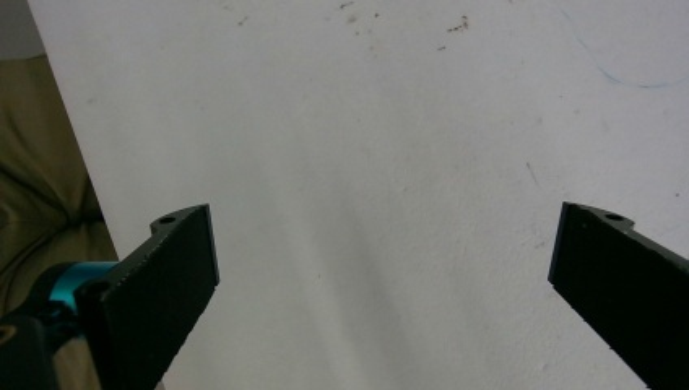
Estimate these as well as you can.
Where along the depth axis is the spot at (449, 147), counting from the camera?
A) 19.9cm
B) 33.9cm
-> A
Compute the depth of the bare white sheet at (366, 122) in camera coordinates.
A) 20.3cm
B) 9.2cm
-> A
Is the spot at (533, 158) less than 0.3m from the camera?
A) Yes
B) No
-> A
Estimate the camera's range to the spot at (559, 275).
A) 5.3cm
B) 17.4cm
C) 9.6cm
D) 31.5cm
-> C
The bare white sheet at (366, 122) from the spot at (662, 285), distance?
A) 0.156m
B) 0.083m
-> A
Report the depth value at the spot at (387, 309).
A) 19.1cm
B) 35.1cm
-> A
